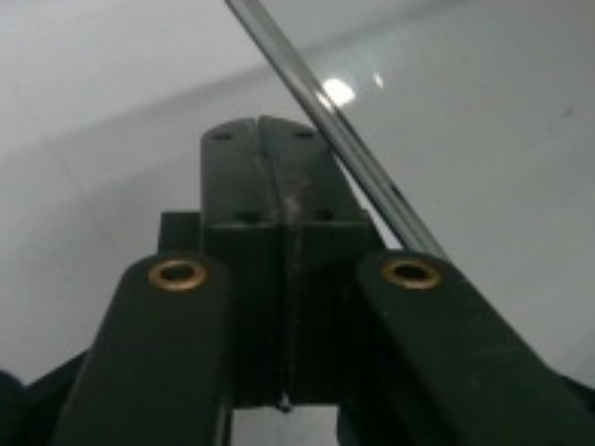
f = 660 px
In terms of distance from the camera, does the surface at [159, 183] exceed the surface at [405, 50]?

nope

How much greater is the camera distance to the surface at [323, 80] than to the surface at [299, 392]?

roughly 6.1 cm

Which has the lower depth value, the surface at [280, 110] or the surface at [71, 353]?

the surface at [71, 353]

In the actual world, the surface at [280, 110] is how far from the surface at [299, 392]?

roughly 7.0 cm

